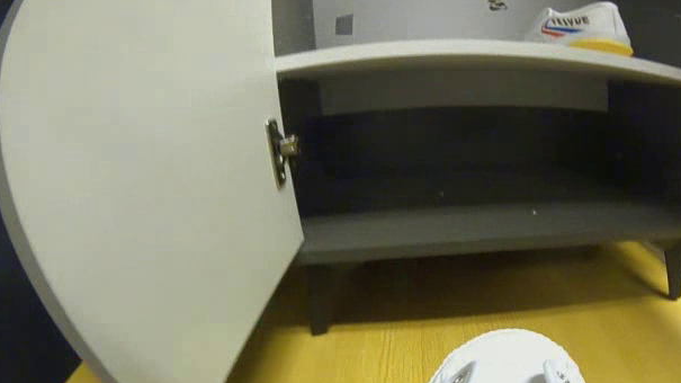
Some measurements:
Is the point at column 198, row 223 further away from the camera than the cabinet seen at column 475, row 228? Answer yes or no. No
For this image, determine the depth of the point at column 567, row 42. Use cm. 32.0 centimeters
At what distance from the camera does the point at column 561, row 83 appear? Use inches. 19.7 inches
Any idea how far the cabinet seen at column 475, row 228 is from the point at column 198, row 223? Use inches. 9.9 inches
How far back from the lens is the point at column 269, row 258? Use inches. 10.8 inches
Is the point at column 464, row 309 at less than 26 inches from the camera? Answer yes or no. Yes
